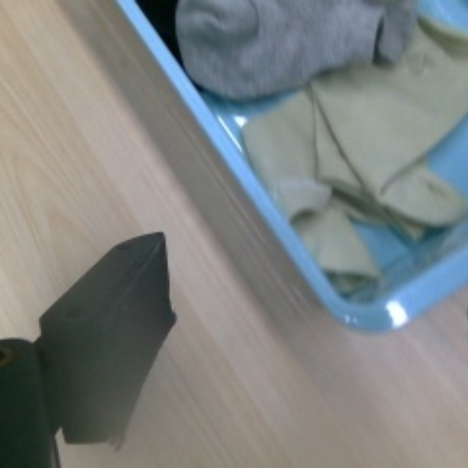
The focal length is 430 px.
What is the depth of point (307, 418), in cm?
21.5
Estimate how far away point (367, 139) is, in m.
0.230
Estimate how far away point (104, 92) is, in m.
0.250
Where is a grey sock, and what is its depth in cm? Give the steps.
Location: (258, 43)
Endpoints: (180, 49), (402, 49)
Size in the image = 402 - 180 = 222 px
Actual size ≈ 12.8 cm
Depth = focal length × actual size / size in the image = 430 × 12.8 / 222 = 24.8 cm
